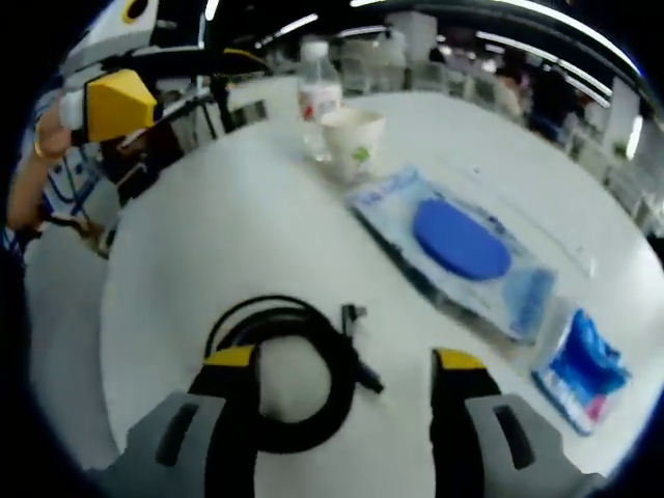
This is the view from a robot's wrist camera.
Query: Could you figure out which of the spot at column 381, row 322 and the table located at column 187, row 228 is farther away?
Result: the table located at column 187, row 228
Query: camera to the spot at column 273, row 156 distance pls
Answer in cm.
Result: about 33.5 centimetres
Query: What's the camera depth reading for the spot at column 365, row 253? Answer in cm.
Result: about 19.1 centimetres
